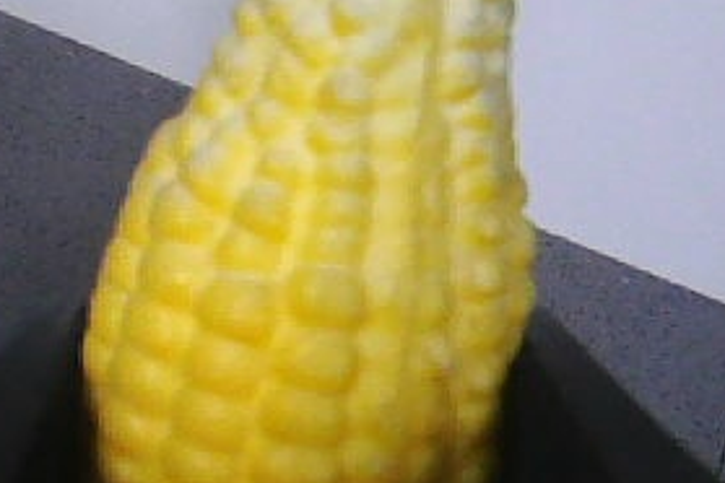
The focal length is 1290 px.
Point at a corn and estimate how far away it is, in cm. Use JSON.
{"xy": [310, 307], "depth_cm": 9.1}
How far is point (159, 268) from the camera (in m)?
0.097
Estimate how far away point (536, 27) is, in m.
0.615
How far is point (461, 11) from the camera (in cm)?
9.8
